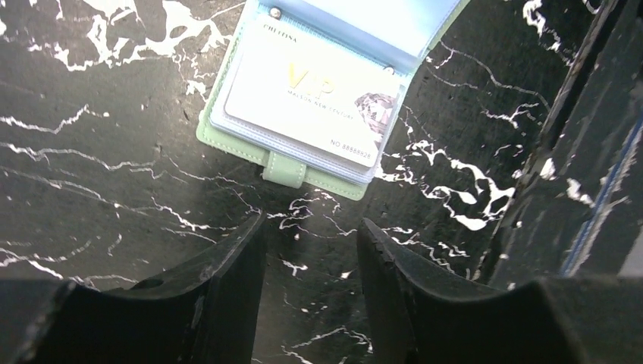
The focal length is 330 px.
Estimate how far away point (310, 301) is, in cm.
21.2
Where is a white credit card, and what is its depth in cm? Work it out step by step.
Pixel: (311, 92)
Endpoints: (240, 62), (393, 120)
Apparent span = √((393 - 240)² + (120 - 62)²) = 164 px
Physical span ≈ 8.7 cm
Distance = focal length × physical span / apparent span = 330 × 8.7 / 164 = 17.5 cm
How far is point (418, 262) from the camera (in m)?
0.094
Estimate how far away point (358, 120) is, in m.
0.178
